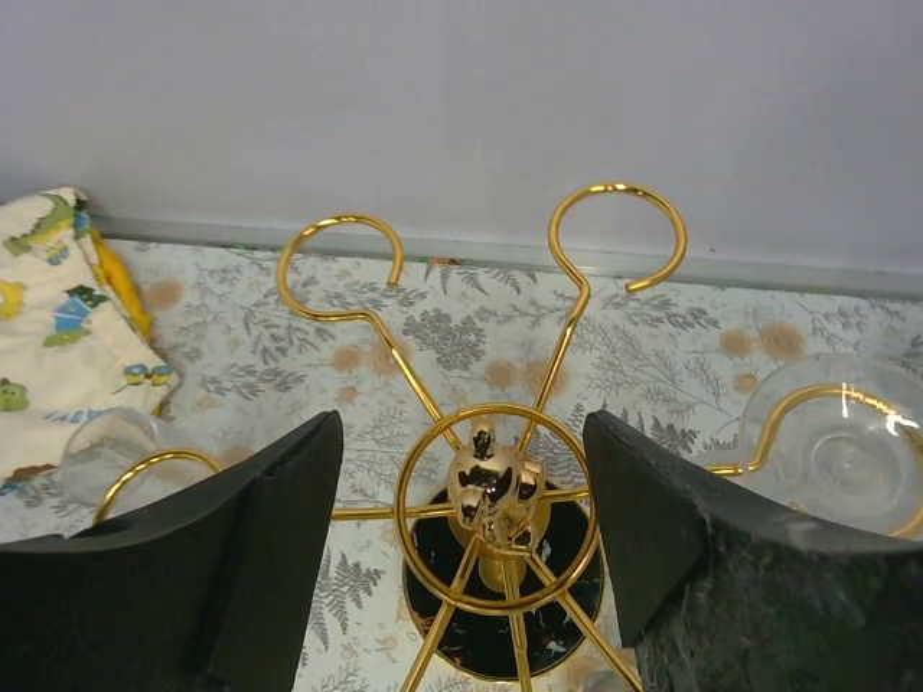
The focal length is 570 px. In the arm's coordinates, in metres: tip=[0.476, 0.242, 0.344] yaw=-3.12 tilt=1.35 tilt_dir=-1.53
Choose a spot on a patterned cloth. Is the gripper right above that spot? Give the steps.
Patterned cloth: at (671, 356)
Going straight down, the gripper lands at: (508, 570)
Offset right in the picture ≈ 0.154 m
Offset up in the picture ≈ 0.182 m
Picture right, in the arm's axes = (cos(yaw), sin(yaw)) = (cos(-3.12), sin(-3.12)) = (-1.000, -0.022)
Picture up, in the arm's axes = (-sin(yaw), cos(yaw)) = (0.022, -1.000)
Move = offset right * picture right + offset up * picture up = 0.154 * (-1.000, -0.022) + 0.182 * (0.022, -1.000) = (-0.150, -0.185) m
New position = tip + move = (0.476, 0.242) + (-0.150, -0.185) = (0.326, 0.057) m
Distance to move = sqrt((-0.150)^2 + (-0.185)^2) = 0.238 m
Lined up (within 0.02 m)? 0.238 >= 0.02, so no
